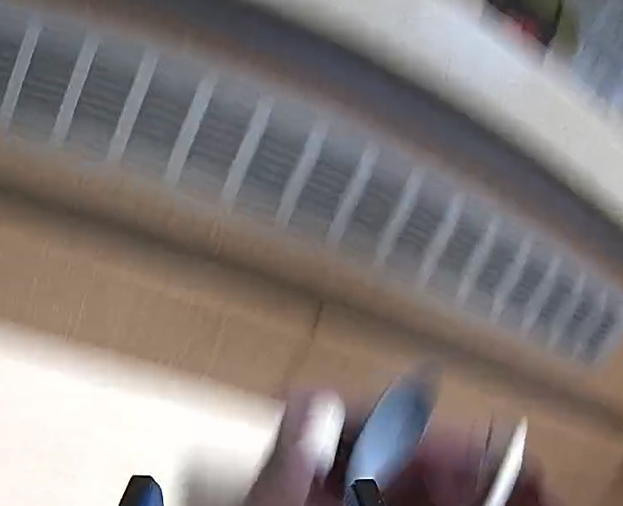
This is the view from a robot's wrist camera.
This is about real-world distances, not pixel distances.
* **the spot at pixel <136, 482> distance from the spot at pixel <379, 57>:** 27.5 cm.
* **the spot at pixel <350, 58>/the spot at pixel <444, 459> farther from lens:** The spot at pixel <350, 58>.
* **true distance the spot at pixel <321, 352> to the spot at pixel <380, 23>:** 22.7 cm.
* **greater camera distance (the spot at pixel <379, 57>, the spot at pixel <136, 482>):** The spot at pixel <379, 57>.
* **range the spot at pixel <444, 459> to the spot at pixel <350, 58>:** 23.8 cm.
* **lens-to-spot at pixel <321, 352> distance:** 38.1 cm.
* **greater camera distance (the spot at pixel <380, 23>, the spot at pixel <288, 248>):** The spot at pixel <288, 248>.
